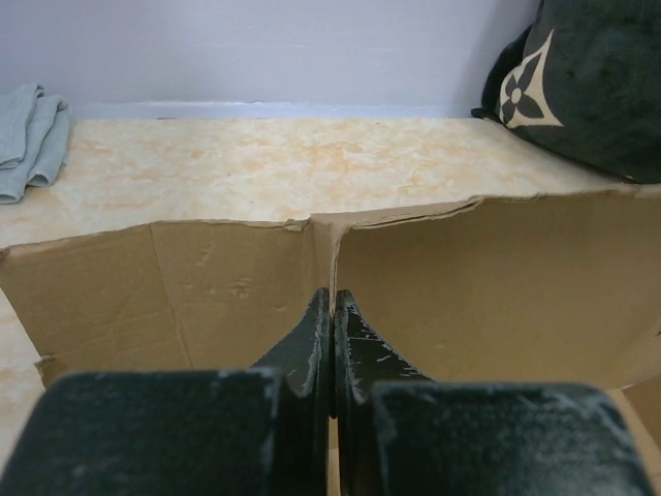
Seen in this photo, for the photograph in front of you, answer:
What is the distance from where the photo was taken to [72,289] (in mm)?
167

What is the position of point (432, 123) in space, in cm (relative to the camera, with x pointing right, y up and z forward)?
(14.7, 19.0, 61.2)

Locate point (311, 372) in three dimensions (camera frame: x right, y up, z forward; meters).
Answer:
(-0.005, -0.024, 0.077)

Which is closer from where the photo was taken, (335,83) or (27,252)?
(27,252)

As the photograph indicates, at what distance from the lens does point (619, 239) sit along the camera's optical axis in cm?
23.5

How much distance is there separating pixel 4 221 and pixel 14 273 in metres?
0.324

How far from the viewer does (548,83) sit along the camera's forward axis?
0.497 metres

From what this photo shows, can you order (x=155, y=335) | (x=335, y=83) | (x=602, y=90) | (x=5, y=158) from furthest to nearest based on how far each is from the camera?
(x=335, y=83) → (x=602, y=90) → (x=5, y=158) → (x=155, y=335)

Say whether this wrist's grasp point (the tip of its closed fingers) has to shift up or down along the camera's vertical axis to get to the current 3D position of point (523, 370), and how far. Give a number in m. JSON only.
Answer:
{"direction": "down", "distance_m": 0.062}

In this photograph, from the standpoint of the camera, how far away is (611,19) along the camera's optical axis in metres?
0.433

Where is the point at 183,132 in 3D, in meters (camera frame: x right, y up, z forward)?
(-0.206, 0.156, 0.542)

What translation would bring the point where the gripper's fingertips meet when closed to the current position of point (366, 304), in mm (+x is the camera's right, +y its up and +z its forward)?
(15, -10, 62)

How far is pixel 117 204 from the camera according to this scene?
0.434 metres

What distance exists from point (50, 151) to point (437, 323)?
1.557 ft

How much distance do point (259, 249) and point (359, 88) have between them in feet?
1.643

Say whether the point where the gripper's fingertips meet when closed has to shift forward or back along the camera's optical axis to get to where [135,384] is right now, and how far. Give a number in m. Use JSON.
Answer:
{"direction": "back", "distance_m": 0.116}

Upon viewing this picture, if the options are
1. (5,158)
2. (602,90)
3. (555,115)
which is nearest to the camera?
(5,158)

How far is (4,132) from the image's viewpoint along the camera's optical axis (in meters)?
0.445

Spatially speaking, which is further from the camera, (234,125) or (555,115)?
(234,125)

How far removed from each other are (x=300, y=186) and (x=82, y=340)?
0.331m

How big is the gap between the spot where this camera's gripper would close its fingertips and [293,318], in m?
0.062

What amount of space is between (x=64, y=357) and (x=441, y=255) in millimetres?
185

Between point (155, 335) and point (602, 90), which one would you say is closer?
point (155, 335)

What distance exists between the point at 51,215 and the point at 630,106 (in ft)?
2.084

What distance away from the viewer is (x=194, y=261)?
0.178 metres

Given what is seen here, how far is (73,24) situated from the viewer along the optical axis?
498mm

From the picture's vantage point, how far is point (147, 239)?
0.559ft
